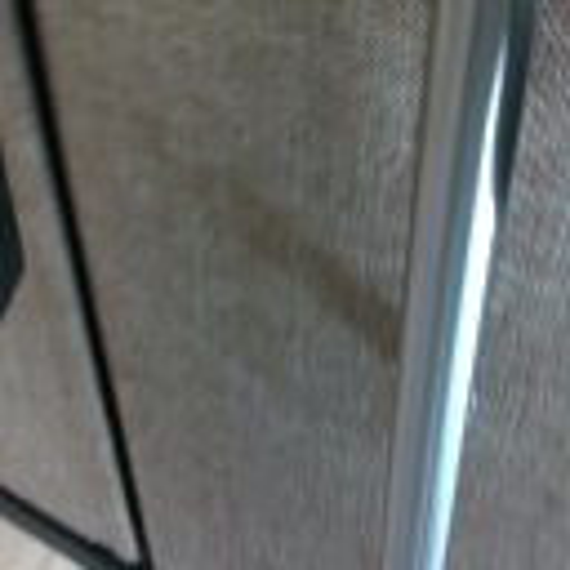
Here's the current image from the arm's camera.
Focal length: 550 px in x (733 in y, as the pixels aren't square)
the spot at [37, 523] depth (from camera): 241 mm
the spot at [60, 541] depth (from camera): 239 mm
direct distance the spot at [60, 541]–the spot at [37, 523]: 12 mm
